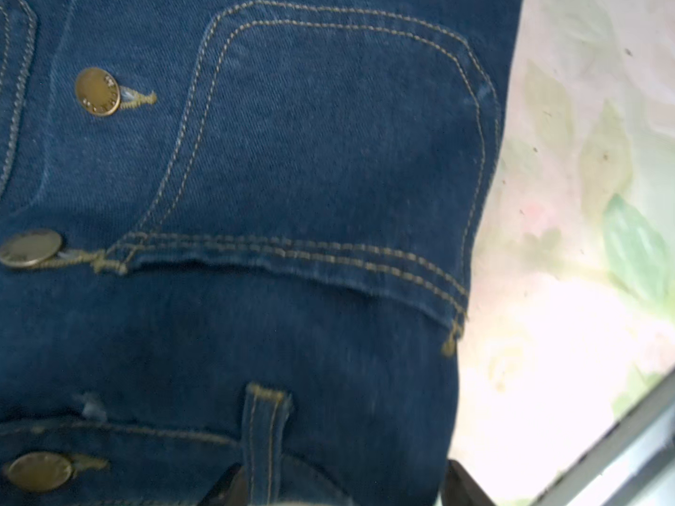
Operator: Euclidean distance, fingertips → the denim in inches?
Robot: The denim is located 2.1 inches from the end effector's fingertips.
